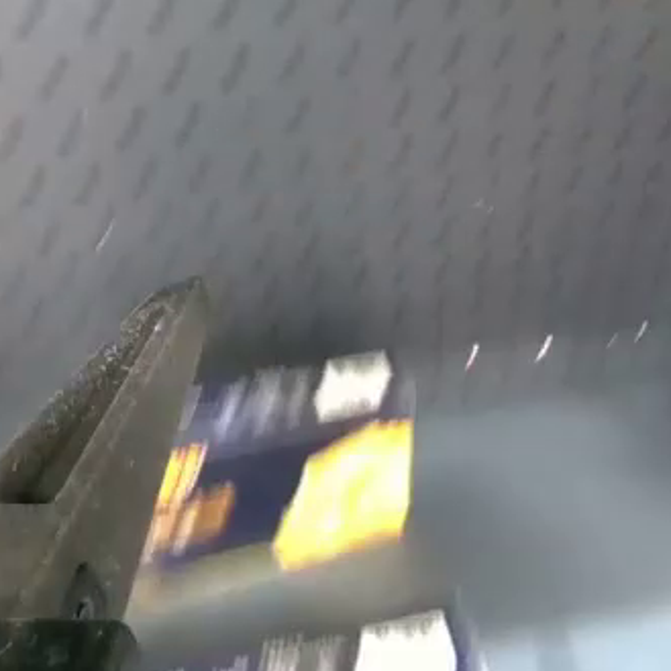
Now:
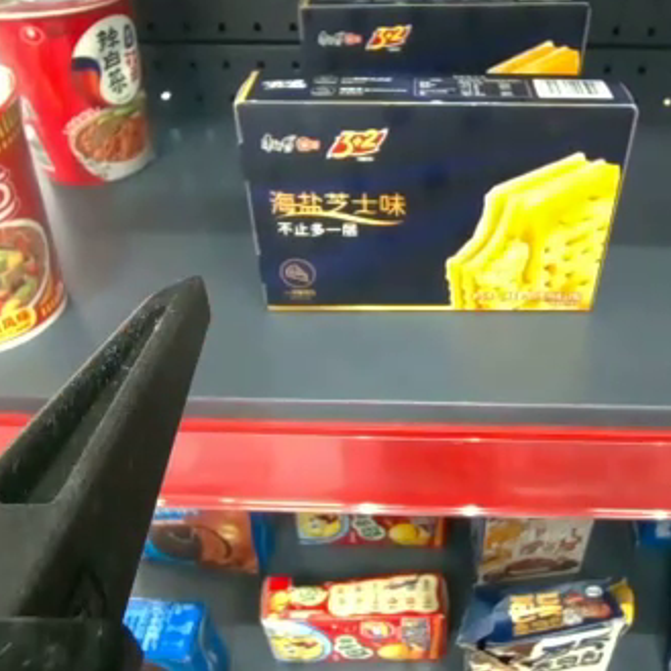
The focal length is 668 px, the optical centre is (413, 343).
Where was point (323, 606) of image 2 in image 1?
out of view
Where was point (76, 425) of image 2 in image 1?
on the gripper
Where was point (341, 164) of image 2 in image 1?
out of view
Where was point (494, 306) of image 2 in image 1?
out of view
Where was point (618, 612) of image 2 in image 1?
out of view
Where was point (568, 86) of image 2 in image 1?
[385, 646]
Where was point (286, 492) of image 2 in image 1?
out of view
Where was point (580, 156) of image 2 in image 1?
out of view
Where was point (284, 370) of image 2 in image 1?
out of view
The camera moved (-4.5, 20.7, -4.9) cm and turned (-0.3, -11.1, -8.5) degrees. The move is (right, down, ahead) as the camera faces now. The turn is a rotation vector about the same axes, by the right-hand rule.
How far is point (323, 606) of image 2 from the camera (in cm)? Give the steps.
Same point in image 1: out of view, so can't triangulate
Depth by eye ~ 55.7 cm
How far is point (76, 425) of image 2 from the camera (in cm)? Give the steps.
Same point in image 1: it moves with the camera, so can't triangulate
Depth by eye ~ 9.0 cm
